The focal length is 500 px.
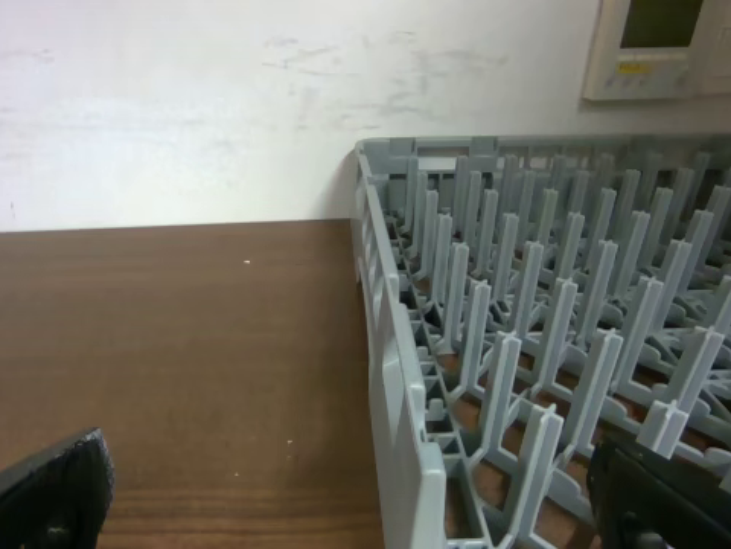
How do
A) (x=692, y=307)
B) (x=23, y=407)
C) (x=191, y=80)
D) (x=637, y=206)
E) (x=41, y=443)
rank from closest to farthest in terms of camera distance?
1. (x=41, y=443)
2. (x=23, y=407)
3. (x=692, y=307)
4. (x=191, y=80)
5. (x=637, y=206)

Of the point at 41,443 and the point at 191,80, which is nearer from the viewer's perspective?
the point at 41,443

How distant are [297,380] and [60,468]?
0.293 metres

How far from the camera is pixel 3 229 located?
0.584 metres

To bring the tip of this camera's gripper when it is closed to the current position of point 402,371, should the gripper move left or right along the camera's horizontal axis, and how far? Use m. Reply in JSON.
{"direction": "right", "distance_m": 0.020}

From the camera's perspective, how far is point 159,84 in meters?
0.525

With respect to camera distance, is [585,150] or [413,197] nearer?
[413,197]

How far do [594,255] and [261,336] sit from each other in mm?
270

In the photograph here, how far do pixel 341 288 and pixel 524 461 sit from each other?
0.896 ft

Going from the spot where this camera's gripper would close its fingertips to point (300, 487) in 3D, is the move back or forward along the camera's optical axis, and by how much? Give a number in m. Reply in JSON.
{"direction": "forward", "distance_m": 0.192}

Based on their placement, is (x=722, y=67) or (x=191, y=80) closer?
(x=191, y=80)

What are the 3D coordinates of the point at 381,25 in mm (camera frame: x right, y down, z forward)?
(17, -265, 524)

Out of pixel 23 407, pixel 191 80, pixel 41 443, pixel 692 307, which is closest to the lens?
pixel 41 443

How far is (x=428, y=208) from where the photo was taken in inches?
17.42

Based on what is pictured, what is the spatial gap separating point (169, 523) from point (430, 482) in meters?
0.170

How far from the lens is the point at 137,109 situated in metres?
0.535

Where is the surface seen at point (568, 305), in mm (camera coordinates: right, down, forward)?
(128, 20, 319)

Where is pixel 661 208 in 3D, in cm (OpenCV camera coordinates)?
(30.0, -6.7, 51.1)

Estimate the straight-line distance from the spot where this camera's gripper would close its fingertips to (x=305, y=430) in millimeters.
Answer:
241

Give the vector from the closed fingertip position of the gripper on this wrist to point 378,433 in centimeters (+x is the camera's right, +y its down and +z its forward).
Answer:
(1.2, 5.8, 19.3)

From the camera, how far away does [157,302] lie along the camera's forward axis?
1.485ft

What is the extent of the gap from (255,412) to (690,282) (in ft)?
1.344

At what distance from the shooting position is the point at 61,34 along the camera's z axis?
0.492 m

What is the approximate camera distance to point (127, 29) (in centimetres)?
49.7

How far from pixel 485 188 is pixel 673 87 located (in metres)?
0.249

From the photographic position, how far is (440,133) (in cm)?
58.7

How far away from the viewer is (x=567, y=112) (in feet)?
1.956
